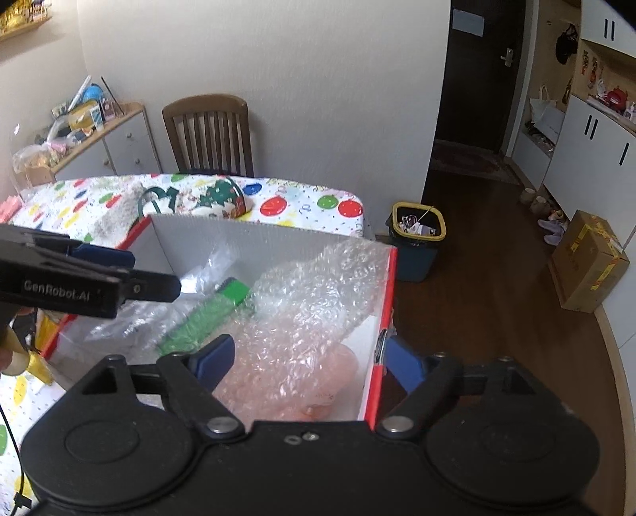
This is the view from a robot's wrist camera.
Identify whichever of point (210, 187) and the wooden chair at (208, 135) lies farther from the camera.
the wooden chair at (208, 135)

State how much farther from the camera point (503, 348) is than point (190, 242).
73.2 centimeters

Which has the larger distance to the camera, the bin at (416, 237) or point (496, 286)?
point (496, 286)

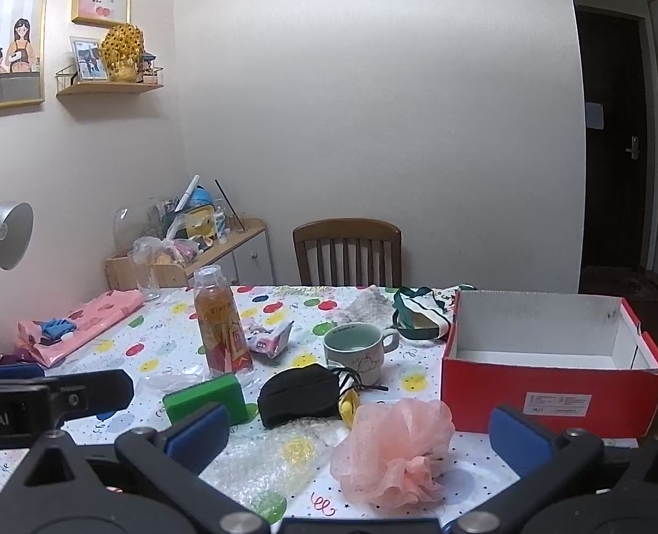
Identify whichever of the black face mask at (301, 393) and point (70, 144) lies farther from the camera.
point (70, 144)

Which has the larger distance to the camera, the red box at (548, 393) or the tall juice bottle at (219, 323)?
the tall juice bottle

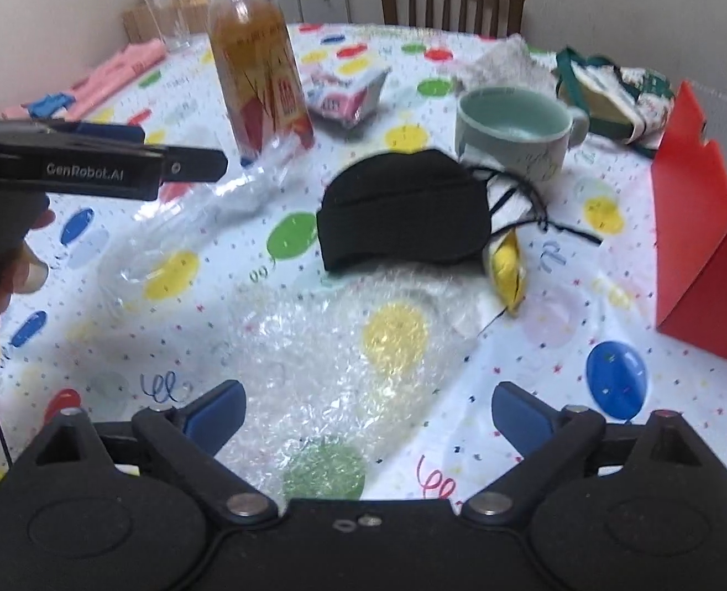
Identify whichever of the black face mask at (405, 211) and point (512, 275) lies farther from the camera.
the black face mask at (405, 211)

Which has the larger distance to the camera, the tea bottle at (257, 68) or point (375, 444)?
the tea bottle at (257, 68)

